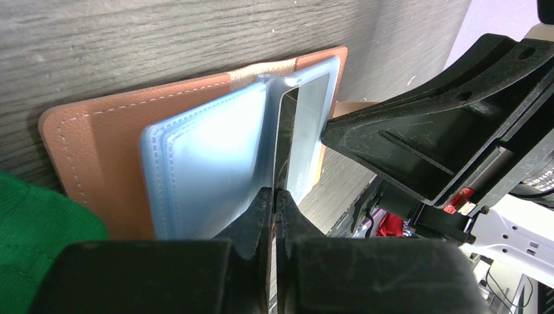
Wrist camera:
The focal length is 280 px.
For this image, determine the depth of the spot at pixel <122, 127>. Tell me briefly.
The z-distance from the camera to the spot at pixel <122, 127> is 82 millimetres.

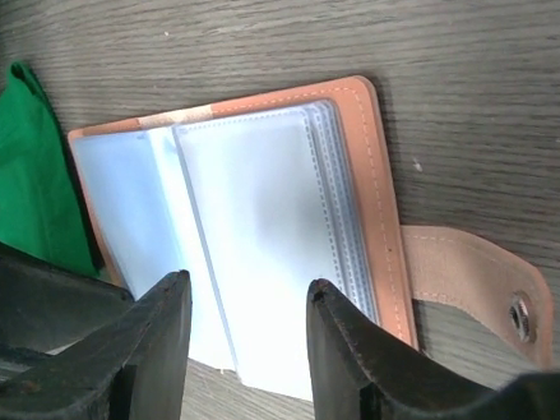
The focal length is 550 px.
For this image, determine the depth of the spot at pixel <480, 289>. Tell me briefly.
The z-distance from the camera to the spot at pixel <480, 289> is 139 millimetres.

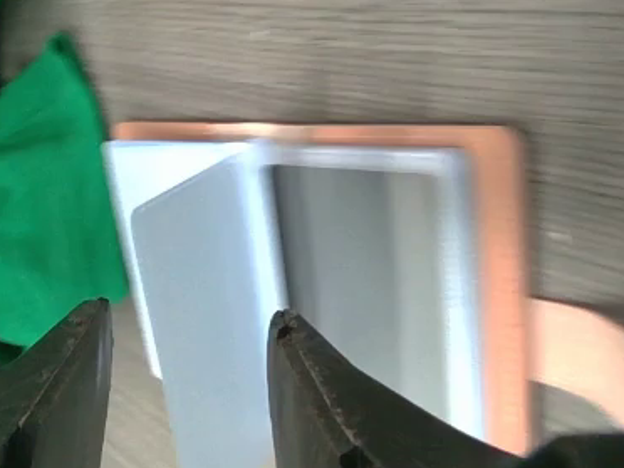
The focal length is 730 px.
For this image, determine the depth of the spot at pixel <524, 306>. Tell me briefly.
The z-distance from the camera to the spot at pixel <524, 306> is 179 millimetres.

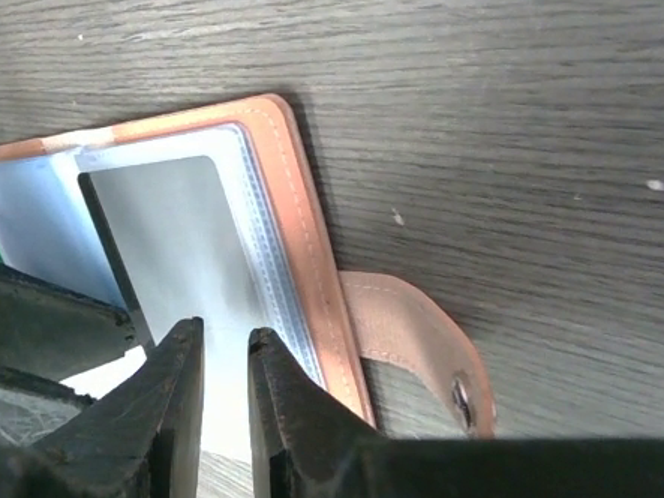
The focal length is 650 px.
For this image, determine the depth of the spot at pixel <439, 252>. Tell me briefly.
The z-distance from the camera to the spot at pixel <439, 252> is 128 millimetres.

